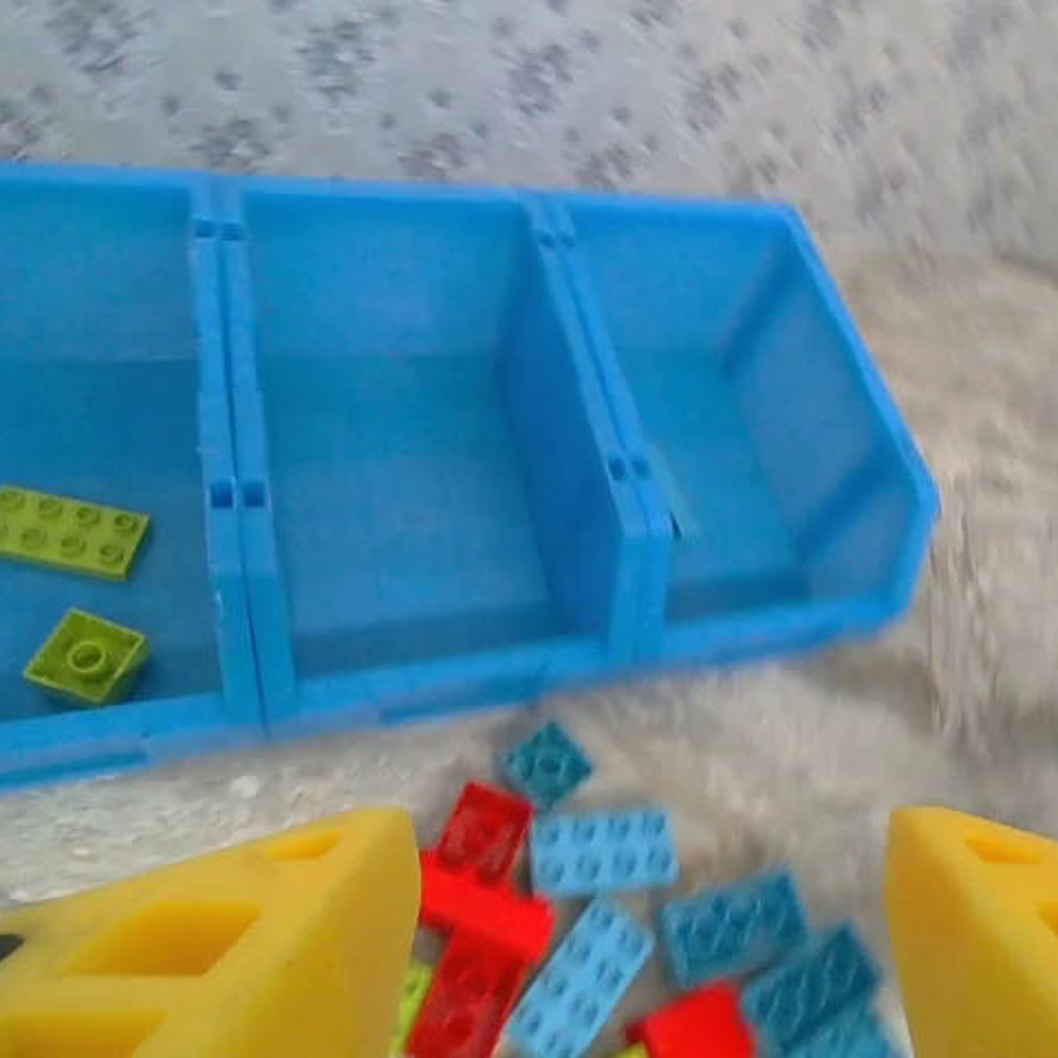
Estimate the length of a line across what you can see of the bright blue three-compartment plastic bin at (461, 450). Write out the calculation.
Actual span ≈ 24.9 cm
Edge pixels: (428, 188), (428, 715)
Apparent span = 715 − 188 = 527 px
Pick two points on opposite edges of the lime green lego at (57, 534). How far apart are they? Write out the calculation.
Actual span ≈ 3.2 cm
Edge pixels: (52, 565), (65, 498)
Apparent span = √((65 − 52)² + (565 − 498)²) = 68 px
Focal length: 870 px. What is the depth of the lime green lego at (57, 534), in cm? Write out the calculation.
Distance from the camera = focal length × actual span / apparent span = 870 × 3.2 / 68 = 40.9 cm
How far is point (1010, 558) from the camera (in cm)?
56.4
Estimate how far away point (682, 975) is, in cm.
35.5
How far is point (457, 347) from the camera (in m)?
0.51
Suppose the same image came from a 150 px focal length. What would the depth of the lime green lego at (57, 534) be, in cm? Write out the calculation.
Distance from the camera = focal length × actual span / apparent span = 150 × 3.2 / 68 = 7.1 cm
